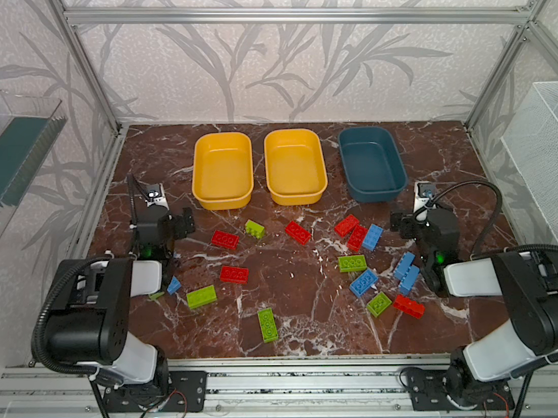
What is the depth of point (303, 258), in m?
0.935
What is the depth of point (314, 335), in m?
0.821
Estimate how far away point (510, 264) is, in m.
0.505
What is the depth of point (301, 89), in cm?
117.7
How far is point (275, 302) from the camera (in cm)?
87.0
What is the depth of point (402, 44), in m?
1.054
